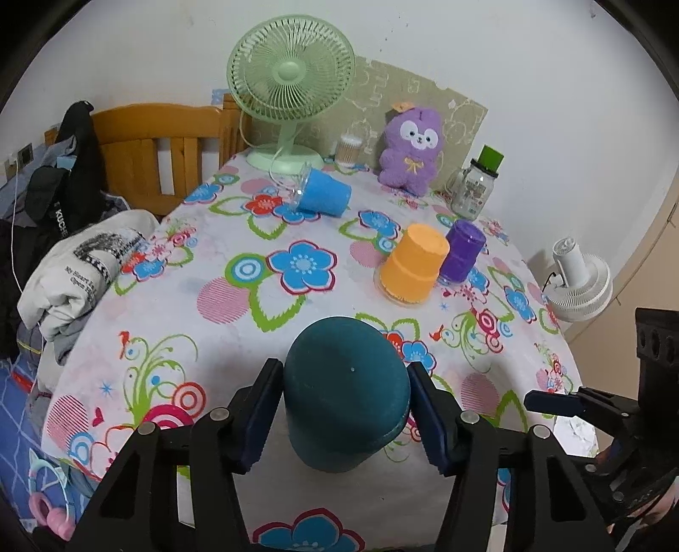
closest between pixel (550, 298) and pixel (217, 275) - pixel (217, 275)
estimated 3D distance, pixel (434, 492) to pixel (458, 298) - 25.7 centimetres
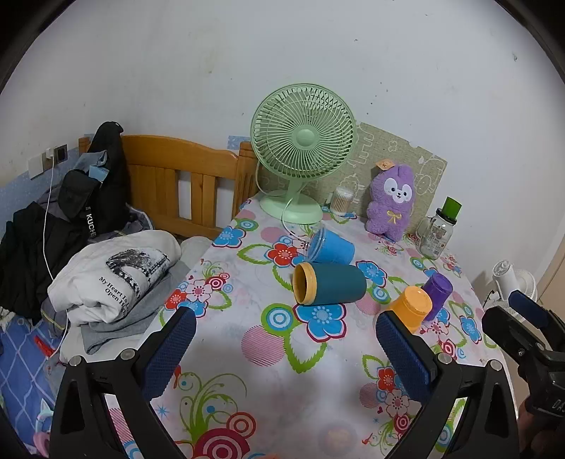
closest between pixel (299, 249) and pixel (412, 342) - pixel (412, 342)
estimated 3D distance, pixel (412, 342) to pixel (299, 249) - 37.5 centimetres
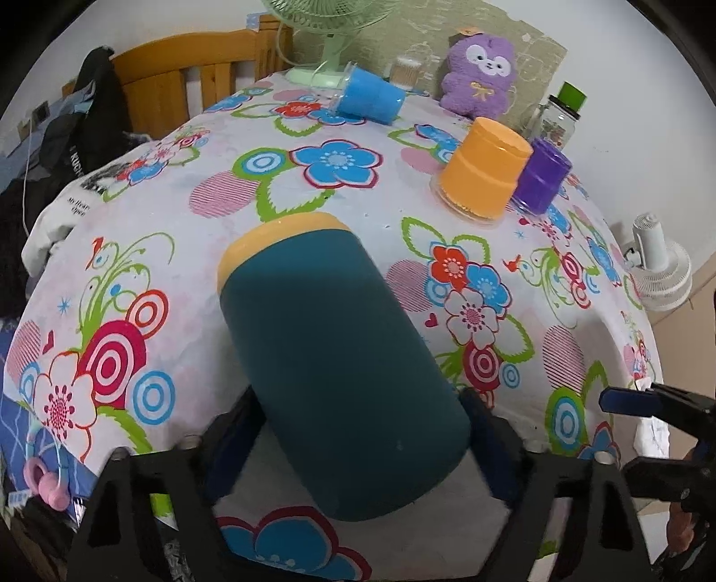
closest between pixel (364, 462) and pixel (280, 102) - pixel (364, 462)
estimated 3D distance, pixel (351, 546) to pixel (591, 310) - 28.2 centimetres
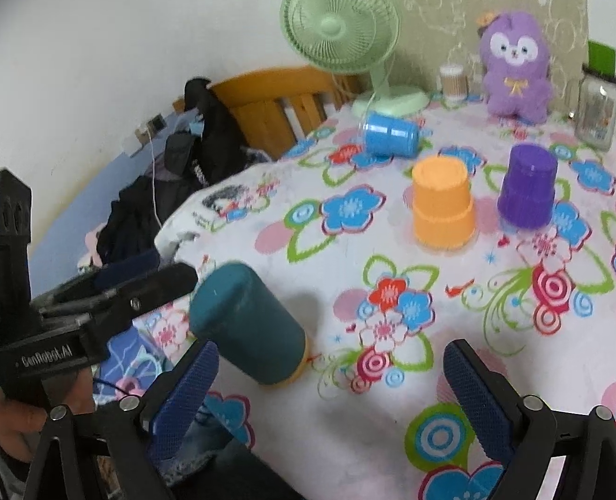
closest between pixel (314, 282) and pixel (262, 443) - pixel (262, 443)
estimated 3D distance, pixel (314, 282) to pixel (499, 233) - 20.8 centimetres
